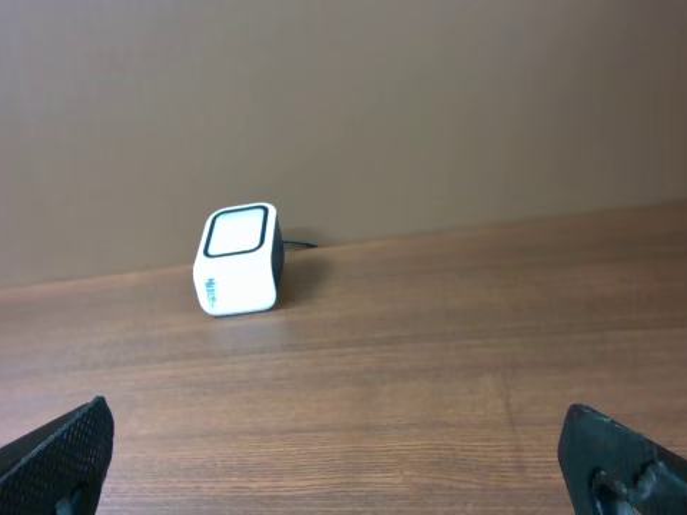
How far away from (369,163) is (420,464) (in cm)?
38.2

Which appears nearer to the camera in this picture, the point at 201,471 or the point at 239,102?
the point at 201,471

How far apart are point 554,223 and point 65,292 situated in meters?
0.675

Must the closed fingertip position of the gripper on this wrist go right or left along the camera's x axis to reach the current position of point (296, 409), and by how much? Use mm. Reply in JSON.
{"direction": "left", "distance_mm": 35}

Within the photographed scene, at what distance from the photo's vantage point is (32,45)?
1.812 feet

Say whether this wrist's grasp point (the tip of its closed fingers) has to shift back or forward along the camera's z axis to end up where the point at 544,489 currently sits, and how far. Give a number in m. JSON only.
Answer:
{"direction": "forward", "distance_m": 0.176}

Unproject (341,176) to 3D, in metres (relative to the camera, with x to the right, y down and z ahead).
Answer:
(-0.003, -0.104, 0.599)

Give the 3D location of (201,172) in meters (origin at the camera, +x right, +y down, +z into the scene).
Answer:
(-0.188, -0.113, 0.610)

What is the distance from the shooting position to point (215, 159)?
1.973 ft

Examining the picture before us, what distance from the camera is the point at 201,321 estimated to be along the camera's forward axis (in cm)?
51.8

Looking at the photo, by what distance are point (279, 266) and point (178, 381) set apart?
181 millimetres

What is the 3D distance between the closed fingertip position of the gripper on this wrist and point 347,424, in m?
0.265

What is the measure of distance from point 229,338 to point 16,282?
46.2 cm

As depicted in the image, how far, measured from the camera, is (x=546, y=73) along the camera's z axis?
20.67 inches

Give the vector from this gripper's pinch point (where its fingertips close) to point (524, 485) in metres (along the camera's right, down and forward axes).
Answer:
(0.109, 0.101, 0.181)

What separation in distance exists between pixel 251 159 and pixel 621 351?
17.96 inches

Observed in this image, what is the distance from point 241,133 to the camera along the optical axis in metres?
0.583

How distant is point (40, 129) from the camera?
23.61 inches

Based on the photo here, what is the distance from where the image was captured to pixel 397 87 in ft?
1.785

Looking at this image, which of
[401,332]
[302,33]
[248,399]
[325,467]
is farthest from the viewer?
[302,33]

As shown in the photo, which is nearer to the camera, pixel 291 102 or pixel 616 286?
pixel 616 286

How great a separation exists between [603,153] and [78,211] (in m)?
0.698

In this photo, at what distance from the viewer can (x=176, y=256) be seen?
2.200 ft

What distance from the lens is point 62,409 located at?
0.417 meters

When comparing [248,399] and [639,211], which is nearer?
[248,399]

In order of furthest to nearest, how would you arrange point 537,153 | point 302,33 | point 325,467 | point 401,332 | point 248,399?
point 537,153, point 302,33, point 401,332, point 248,399, point 325,467

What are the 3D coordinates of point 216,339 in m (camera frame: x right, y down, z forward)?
(-0.131, 0.085, 0.479)
